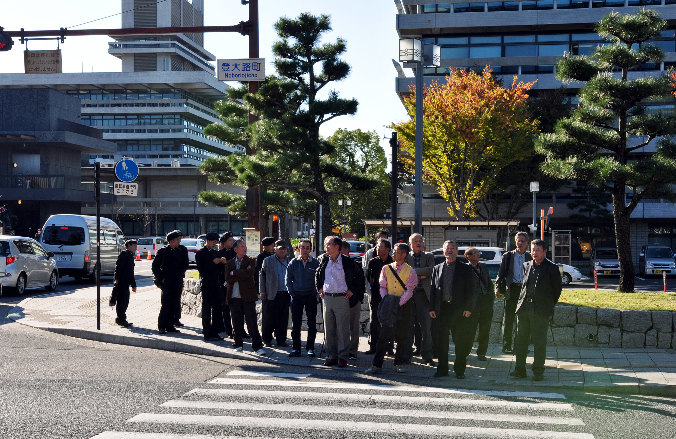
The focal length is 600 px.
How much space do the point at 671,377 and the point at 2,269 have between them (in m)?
15.7

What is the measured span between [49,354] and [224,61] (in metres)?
7.01

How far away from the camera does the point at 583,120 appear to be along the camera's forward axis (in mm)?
13406

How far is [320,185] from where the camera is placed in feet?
64.4

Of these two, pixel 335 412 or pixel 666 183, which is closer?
pixel 335 412

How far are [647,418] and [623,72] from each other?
10.2 meters

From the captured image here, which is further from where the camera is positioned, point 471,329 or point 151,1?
point 151,1

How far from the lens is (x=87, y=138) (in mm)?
44531

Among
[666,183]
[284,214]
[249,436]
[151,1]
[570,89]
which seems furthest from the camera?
[151,1]

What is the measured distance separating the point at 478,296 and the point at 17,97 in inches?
1688

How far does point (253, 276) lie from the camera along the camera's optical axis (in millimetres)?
9148

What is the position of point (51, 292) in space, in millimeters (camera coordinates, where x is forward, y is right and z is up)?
(17828, -8544, -2184)

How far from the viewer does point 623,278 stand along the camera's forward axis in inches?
520

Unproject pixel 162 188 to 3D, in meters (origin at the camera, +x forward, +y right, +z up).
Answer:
(67.38, -19.84, 3.48)

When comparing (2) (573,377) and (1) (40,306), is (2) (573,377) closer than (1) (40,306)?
Yes

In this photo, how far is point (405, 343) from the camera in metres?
8.27

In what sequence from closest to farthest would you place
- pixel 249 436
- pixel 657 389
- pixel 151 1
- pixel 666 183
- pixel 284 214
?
pixel 249 436 → pixel 657 389 → pixel 666 183 → pixel 284 214 → pixel 151 1

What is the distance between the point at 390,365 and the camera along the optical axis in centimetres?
850

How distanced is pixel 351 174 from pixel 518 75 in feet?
77.6

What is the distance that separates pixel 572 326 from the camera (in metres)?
9.72

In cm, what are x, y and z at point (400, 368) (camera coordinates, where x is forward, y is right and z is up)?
(816, 86, -203)

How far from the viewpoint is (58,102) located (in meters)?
43.5

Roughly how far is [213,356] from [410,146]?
858 inches
